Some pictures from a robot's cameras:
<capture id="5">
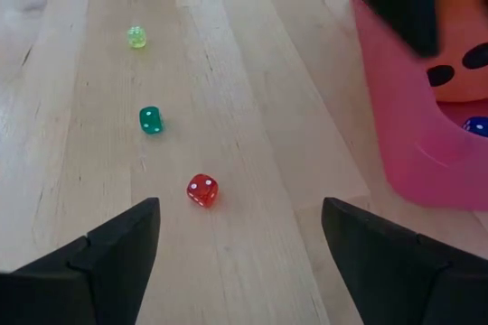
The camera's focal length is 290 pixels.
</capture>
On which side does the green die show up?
left

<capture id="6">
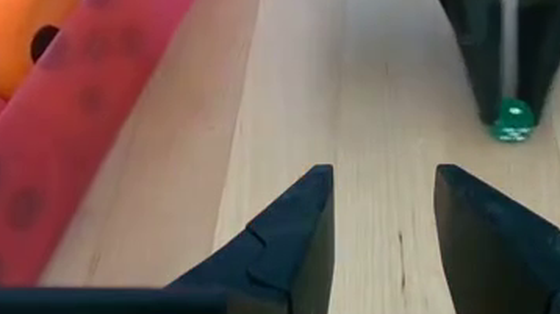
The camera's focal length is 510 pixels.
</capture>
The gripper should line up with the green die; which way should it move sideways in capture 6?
right

